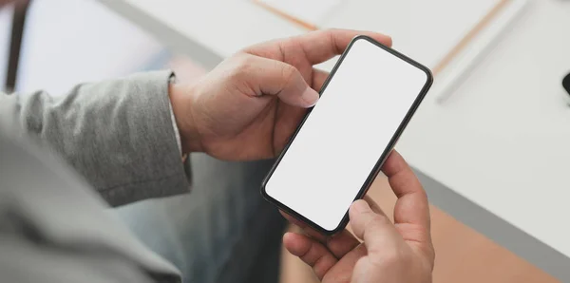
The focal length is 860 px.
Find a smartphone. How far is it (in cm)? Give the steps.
Location: (347, 135)
Opposite edges: (294, 215), (400, 53)
Size in pixels = √((400 − 294)² + (215 − 53)²) = 194 px
True size ≈ 14.3 cm
Distance = focal length × true size ÷ size in pixels = 860 × 14.3 ÷ 194 = 63.4 cm
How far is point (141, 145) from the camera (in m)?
0.657
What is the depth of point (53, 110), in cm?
66.0
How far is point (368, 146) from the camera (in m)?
0.630
